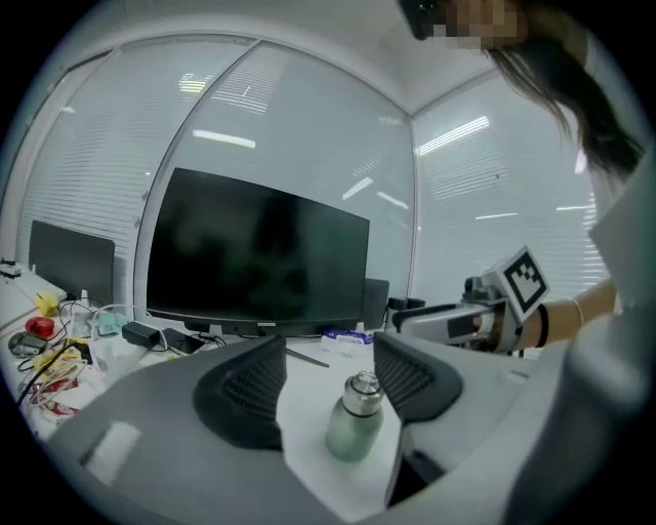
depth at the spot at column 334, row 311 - 45.6 cm
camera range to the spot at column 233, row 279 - 32.6 cm
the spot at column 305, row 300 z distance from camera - 41.3 cm
